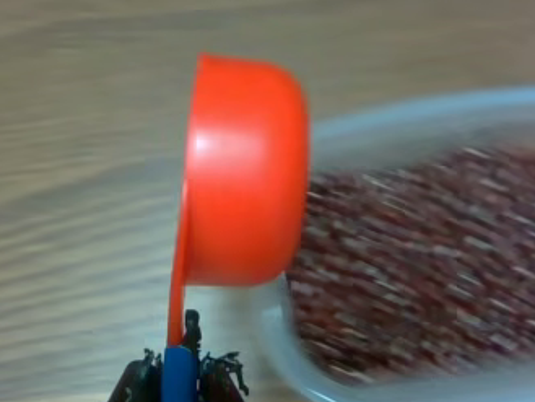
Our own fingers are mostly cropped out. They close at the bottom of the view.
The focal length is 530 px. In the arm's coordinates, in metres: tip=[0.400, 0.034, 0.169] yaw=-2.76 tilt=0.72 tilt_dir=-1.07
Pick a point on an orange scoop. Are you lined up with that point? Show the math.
Orange scoop: at (246, 176)
Going straight down, the gripper lands at: (227, 366)
Error right in the image ≈ 0.011 m
Error up in the image ≈ 0.041 m
Image right, in the arm's axes = (cos(yaw), sin(yaw)) = (cos(-2.76), sin(-2.76)) = (-0.928, -0.372)
Image up, in the arm's axes = (-sin(yaw), cos(yaw)) = (0.372, -0.928)
Move = error right × image right + error up × image up = 0.011 × (-0.928, -0.372) + 0.041 × (0.372, -0.928) = (0.005, -0.042) m
Goal = tip + move = (0.400, 0.034) + (0.005, -0.042) = (0.405, -0.008) m
Distance to move = √(0.005² + (-0.042)²) = 0.042 m
Lined up (within 0.02 m)? 0.042 ≥ 0.02, so no
